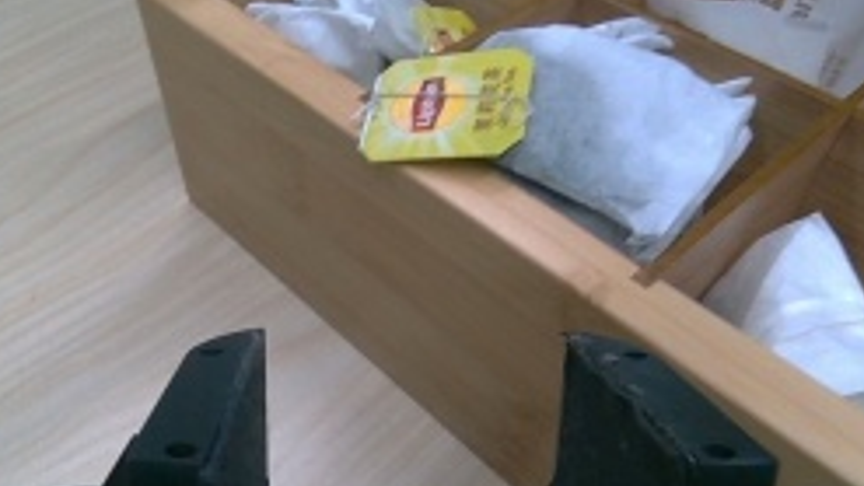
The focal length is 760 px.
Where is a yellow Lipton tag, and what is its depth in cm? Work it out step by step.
Position in the image: (449, 103)
Edge pixels: (369, 104), (526, 104)
Apparent size = 526 - 369 = 157 px
Real size ≈ 3.3 cm
Distance = focal length × real size / apparent size = 760 × 3.3 / 157 = 16.0 cm
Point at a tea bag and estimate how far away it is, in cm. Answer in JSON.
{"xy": [634, 141], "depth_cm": 14.1}
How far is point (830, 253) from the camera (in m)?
0.148
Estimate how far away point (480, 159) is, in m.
0.148
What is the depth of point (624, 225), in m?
0.136
